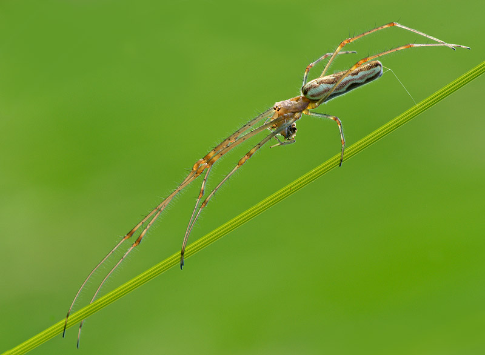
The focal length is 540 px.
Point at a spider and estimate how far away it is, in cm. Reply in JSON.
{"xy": [277, 125], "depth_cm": 4.7}
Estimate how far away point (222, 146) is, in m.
0.044
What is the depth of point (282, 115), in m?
0.047
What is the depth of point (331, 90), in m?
0.045
